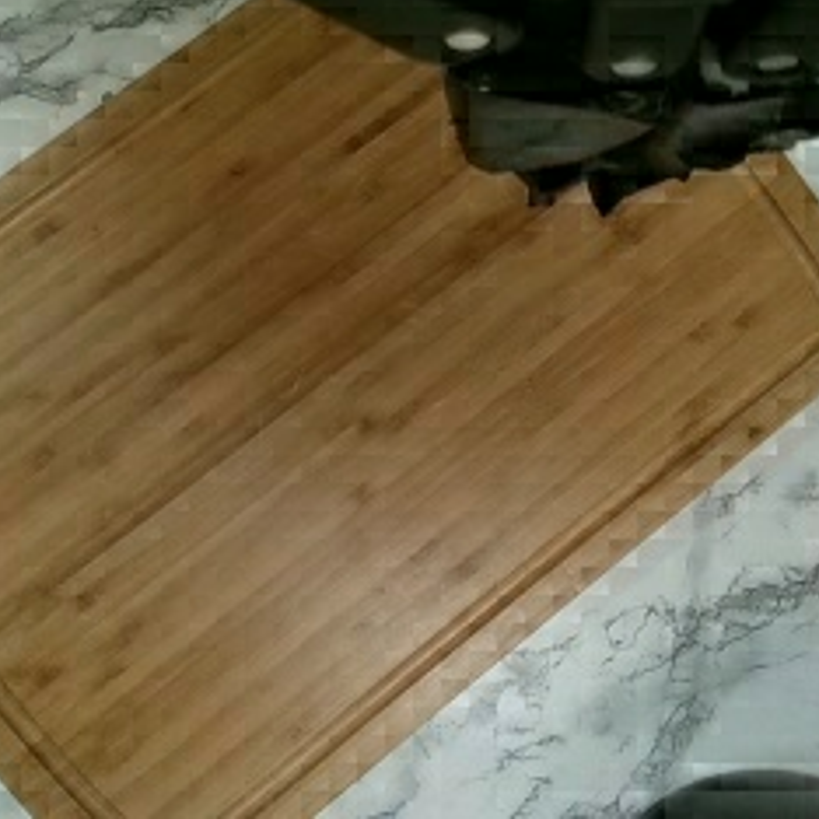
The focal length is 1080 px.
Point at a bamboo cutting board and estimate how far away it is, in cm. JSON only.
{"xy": [295, 435], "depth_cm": 45.2}
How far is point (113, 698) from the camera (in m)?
0.43
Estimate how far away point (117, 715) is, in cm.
43.3
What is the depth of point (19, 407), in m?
0.46
